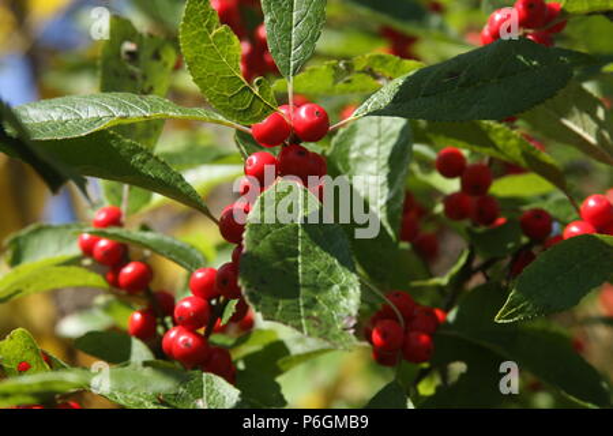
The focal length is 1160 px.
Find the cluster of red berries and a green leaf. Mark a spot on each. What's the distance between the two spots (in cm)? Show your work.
Cluster of red berries: pixel (402, 330), depth: about 26.7 cm
Green leaf: pixel (477, 85), depth: about 23.3 cm
Difference in the image plane: about 5.4 cm
Depth difference = 26.7 - 23.3 = 3.4 cm
Total distance = sqrt(difference in the image plane^2 + depth difference^2) = sqrt(5.4^2 + 3.4^2) = 6.4 cm
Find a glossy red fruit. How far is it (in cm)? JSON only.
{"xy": [271, 131], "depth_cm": 22.9}
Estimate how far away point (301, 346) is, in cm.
28.8
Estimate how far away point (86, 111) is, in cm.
22.6
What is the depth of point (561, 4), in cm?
26.5
